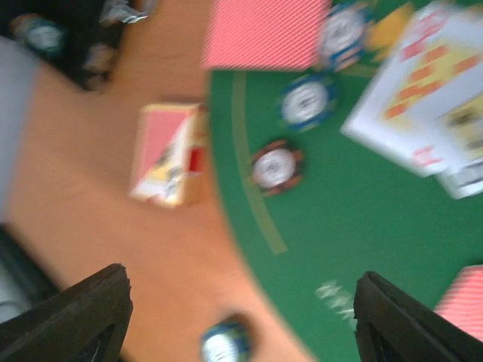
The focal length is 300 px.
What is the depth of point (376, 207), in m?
0.195
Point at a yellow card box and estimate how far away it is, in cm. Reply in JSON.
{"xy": [171, 133], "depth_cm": 27.5}
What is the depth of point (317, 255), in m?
0.214
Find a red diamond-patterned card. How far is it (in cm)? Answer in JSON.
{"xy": [253, 34], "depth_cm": 24.0}
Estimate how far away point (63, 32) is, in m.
0.389
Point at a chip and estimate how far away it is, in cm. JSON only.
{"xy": [277, 165], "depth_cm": 22.4}
